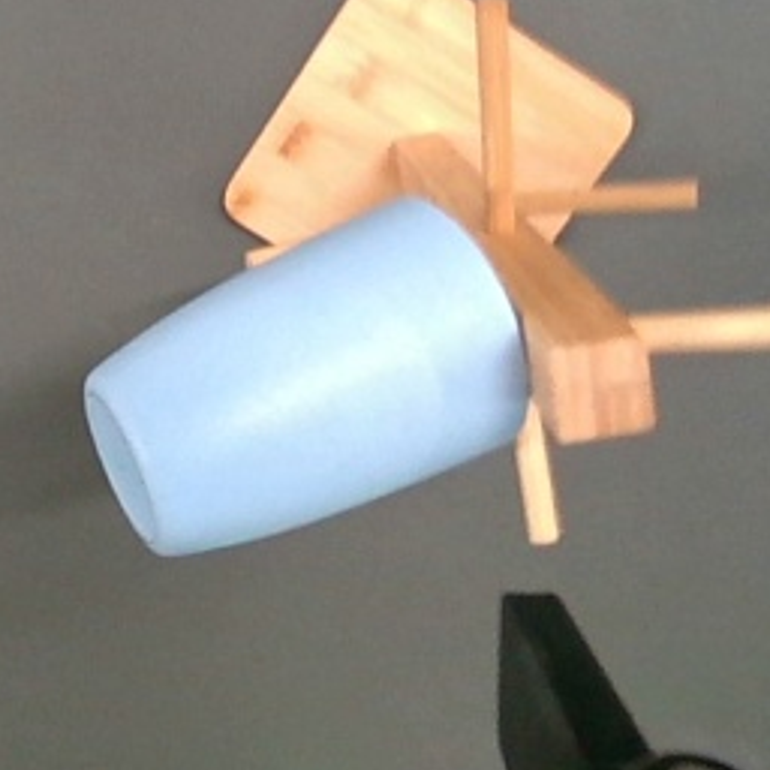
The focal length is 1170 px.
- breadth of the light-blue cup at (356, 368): 6.9 centimetres
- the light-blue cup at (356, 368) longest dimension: 11.5 centimetres
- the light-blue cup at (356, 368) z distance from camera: 29.8 centimetres
